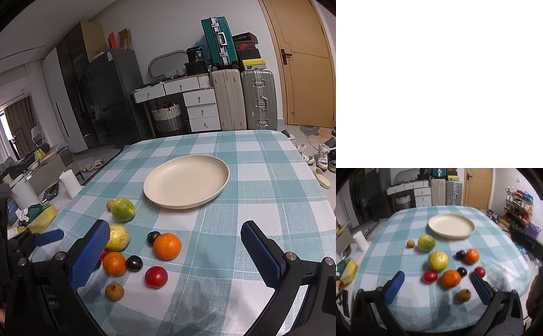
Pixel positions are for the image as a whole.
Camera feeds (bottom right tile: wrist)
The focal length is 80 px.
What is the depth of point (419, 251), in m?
0.290
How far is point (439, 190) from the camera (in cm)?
150.3
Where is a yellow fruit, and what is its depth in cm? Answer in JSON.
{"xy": [438, 260], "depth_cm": 19.3}
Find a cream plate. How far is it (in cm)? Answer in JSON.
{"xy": [452, 227], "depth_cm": 39.1}
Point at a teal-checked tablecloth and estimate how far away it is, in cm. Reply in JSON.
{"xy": [497, 251], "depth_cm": 27.9}
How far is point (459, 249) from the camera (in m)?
0.292
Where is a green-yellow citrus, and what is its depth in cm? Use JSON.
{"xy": [426, 242], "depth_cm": 25.0}
